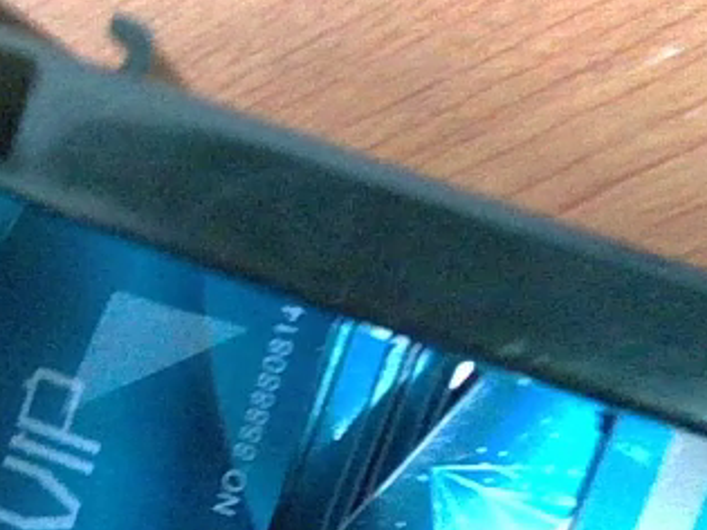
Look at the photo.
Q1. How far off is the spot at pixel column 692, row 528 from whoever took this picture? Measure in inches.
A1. 4.7in

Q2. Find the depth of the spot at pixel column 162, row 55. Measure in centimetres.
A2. 12.9cm

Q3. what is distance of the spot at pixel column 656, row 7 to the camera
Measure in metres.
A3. 0.133m

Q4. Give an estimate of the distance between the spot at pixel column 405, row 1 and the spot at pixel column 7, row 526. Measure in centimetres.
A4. 9.2cm

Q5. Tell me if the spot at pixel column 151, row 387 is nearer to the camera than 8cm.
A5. Nope

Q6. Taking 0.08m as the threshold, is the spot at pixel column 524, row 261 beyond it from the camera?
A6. Nope

